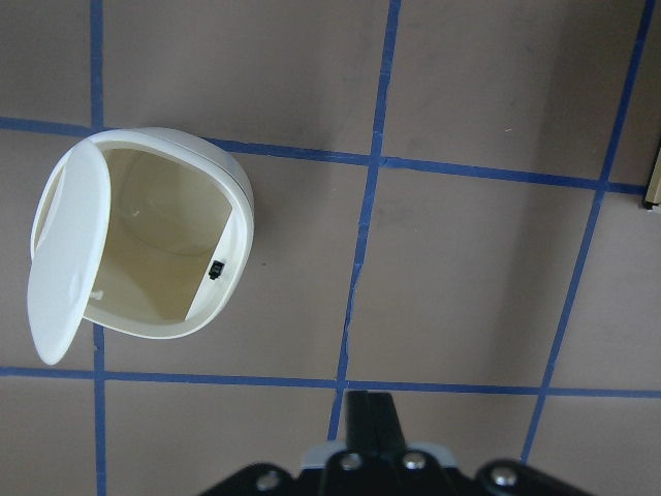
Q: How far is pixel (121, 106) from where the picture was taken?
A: 0.404 metres
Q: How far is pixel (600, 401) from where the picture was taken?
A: 0.568 metres
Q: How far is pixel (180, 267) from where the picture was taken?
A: 0.438 metres
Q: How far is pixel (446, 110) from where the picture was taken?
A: 0.441 metres
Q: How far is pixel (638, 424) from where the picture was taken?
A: 0.587 metres
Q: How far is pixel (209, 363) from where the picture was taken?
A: 0.489 metres
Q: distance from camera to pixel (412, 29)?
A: 0.416 metres
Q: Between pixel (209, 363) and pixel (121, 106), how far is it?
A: 0.258 metres
